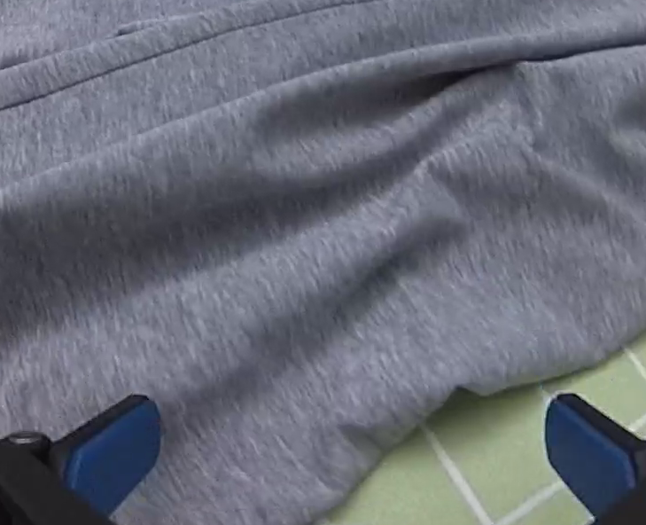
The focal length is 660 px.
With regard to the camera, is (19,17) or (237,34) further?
(19,17)

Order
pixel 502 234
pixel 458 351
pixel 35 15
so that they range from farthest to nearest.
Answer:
pixel 35 15
pixel 502 234
pixel 458 351

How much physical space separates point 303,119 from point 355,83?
20 mm

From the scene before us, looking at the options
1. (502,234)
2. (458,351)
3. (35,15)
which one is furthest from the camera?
(35,15)

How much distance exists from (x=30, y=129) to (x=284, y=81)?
0.266 feet

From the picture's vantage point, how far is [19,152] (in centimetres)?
18.6

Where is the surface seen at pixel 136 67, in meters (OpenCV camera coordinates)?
(-0.060, -0.062, 0.201)

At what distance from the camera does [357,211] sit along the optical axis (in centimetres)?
19.2

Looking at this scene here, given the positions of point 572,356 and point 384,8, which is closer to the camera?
point 572,356

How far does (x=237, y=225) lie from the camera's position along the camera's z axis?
18.1 centimetres

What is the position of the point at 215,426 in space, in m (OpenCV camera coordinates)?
(-0.027, 0.041, 0.163)

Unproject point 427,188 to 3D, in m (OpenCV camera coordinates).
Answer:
(0.030, -0.021, 0.189)

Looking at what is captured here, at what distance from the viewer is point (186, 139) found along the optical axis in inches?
6.72

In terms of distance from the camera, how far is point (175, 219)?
17.3cm

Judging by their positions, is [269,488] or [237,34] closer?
[269,488]

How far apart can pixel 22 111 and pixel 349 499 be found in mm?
152

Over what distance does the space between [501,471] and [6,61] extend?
21.7cm

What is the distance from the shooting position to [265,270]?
0.575 feet

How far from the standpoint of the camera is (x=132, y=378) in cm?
15.8

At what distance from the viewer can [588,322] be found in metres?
0.194

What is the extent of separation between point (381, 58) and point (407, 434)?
11.2 centimetres

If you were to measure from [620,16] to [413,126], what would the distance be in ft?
0.349

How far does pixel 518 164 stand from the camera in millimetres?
192
